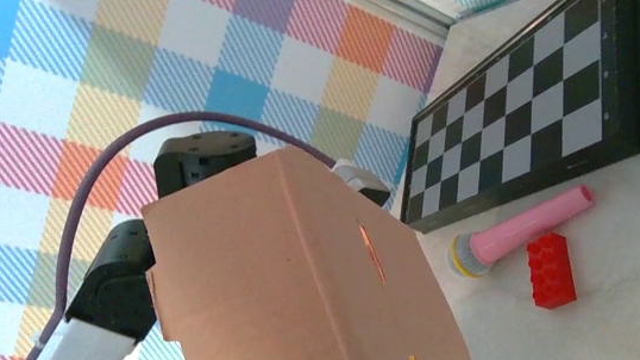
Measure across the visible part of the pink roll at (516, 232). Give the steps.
Physical span ≈ 13.4 cm
Edges: (473, 254), (592, 194)
Span in pixels = √((592 − 473)² + (254 − 194)²) = 133 px
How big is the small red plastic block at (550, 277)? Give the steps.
Physical span ≈ 6.5 cm
Edges: (543, 236), (556, 307)
Span in pixels = √((556 − 543)² + (307 − 236)²) = 72 px
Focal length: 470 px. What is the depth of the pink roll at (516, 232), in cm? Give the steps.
Distance = focal length × physical span ÷ span in pixels = 470 × 13.4 ÷ 133 = 47.4 cm
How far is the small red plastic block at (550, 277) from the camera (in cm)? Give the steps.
Distance = focal length × physical span ÷ span in pixels = 470 × 6.5 ÷ 72 = 42.4 cm
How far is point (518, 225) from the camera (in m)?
0.461
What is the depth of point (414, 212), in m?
0.644
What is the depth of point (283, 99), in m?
0.777
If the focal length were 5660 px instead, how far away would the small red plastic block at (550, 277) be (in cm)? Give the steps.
Distance = focal length × physical span ÷ span in pixels = 5660 × 6.5 ÷ 72 = 511.0 cm
